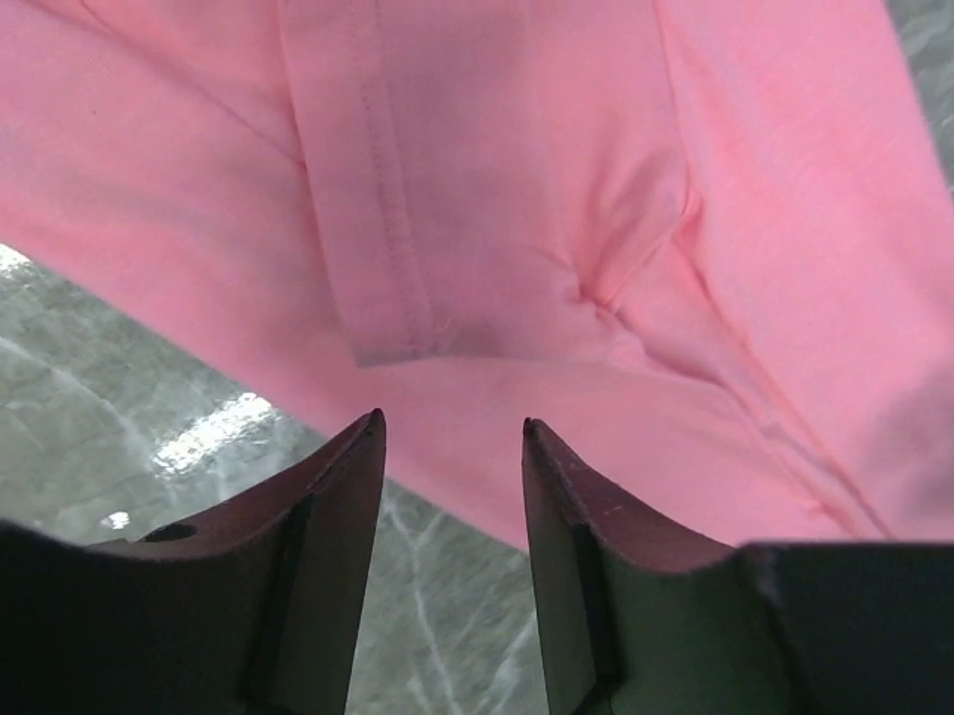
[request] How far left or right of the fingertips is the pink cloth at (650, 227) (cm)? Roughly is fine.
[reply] Roughly 6 cm to the right.
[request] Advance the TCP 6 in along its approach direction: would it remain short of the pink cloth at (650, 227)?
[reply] no
